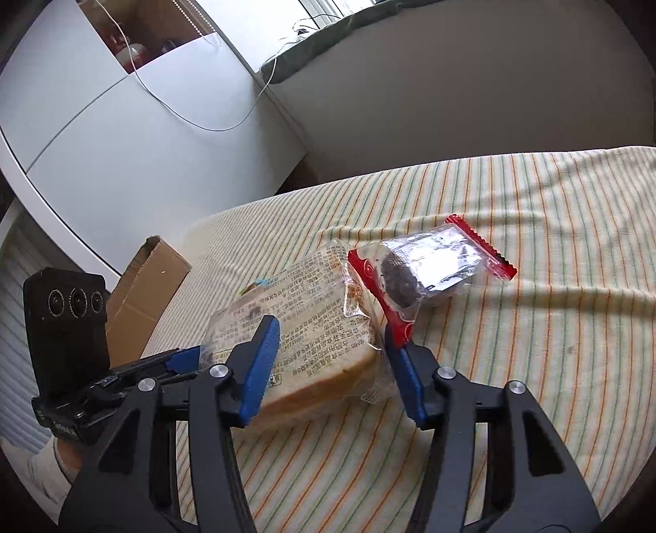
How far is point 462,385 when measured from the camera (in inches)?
2.59

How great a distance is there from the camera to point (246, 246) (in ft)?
0.888

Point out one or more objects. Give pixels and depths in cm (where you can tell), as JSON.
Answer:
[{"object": "brown cardboard box", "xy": [144, 295], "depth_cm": 27.4}, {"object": "white cabinet", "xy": [123, 144]}, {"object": "dark snack", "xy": [427, 267], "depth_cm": 10.4}]

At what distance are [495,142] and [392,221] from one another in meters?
0.515

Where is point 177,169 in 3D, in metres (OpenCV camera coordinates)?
(-0.337, -0.198, 0.461)

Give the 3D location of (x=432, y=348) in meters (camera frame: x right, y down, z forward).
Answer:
(0.051, 0.044, 0.111)

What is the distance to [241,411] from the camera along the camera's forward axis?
0.209 ft

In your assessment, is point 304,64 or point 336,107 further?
point 336,107

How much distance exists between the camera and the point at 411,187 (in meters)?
0.192

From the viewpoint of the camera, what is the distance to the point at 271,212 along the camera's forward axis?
0.290m

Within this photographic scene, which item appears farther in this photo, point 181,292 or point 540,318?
point 181,292

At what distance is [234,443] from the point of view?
0.409 ft

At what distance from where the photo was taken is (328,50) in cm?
45.3

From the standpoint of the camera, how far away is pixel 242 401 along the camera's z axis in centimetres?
6.8

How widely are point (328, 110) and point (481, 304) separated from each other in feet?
2.169

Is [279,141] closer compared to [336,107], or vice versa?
[336,107]

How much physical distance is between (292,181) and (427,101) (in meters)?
0.481

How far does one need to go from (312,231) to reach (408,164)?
0.536 metres
